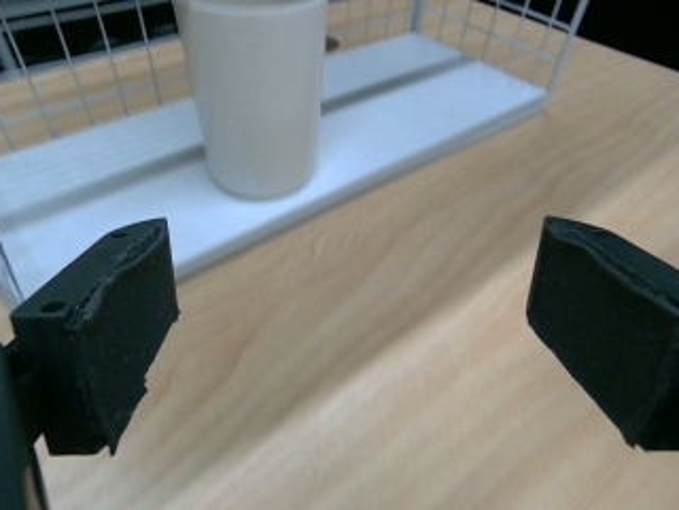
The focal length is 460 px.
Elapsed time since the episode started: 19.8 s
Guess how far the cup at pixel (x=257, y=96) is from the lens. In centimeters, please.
About 22.1 centimeters from the camera.

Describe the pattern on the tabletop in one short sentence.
The tabletop has a light wood-grain pattern.

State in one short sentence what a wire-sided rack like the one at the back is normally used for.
It is normally used for holding or storing items.

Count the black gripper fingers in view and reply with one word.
Two

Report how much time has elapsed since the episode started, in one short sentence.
19.8 s have elapsed since the episode started.

